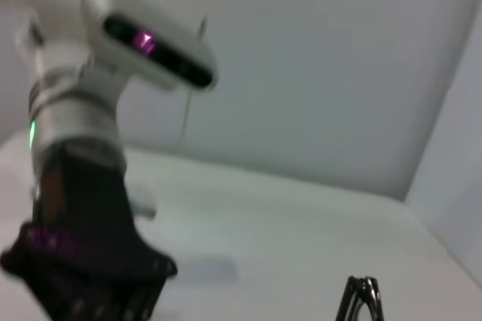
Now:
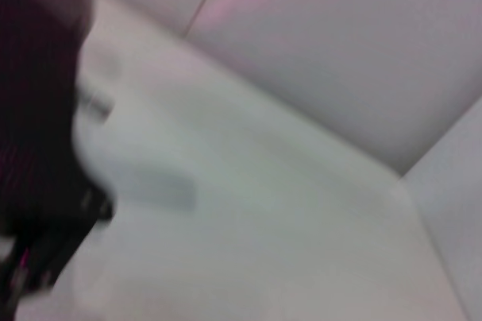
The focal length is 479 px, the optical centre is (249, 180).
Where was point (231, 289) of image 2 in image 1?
[275, 317]
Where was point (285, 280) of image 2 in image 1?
[322, 302]
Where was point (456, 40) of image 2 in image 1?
[422, 64]
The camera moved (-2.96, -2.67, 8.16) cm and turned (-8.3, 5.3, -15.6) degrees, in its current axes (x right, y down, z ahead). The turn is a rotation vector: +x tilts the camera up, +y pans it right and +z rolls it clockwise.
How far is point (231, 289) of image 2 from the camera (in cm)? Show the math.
In image 1: (275, 317)
Lens distortion: small
Without the rotation = (275, 317) rotated by (8.3, -5.3, 15.6) degrees = (203, 241)
Shift in y = 241 - 289 = -48 px
Pixels from centre = 241 - 180 = 61 px
Depth = (focal length * move down - pixels from centre * move ahead) / shift = (479 * (-2.67) - 61 * 8.16) / (-48) = (-1278.93 - 497.76) / (-48) = -1776.69 / (-48) = 37.0 cm
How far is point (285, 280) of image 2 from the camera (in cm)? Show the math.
In image 1: (322, 302)
Lens distortion: small
Without the rotation = (322, 302) rotated by (8.3, -5.3, 15.6) degrees = (251, 239)
Shift in y = 239 - 280 = -41 px
Pixels from centre = 239 - 180 = 59 px
Depth = (focal length * move down - pixels from centre * move ahead) / shift = (479 * (-2.67) - 59 * 8.16) / (-41) = (-1278.93 - 481.44) / (-41) = -1760.37 / (-41) = 42.9 cm
